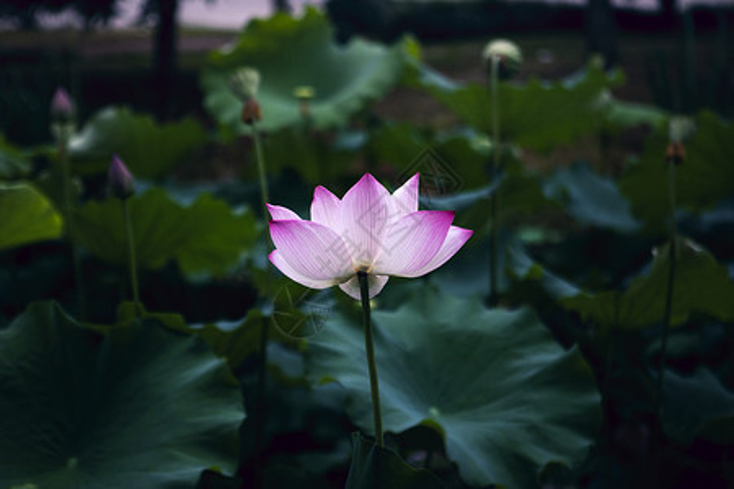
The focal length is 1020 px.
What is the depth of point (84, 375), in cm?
135.3
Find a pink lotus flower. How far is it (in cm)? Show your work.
Pixel: (362, 237)
Endpoints: (273, 242), (470, 230)
Apparent span = sqrt((470 - 273)**2 + (242 - 230)**2) = 197 px
Physical span ~ 19.1 cm
Depth = focal length * physical span / apparent span = 1020 * 19.1 / 197 = 98.9 cm
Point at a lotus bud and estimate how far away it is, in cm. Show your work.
Pixel: (62, 116)
Endpoints: (61, 88), (64, 144)
Apparent span = sqrt((64 - 61)**2 + (144 - 88)**2) = 56 px
Physical span ~ 8.8 cm
Depth = focal length * physical span / apparent span = 1020 * 8.8 / 56 = 160.3 cm
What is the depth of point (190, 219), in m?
1.817
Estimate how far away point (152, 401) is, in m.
1.321
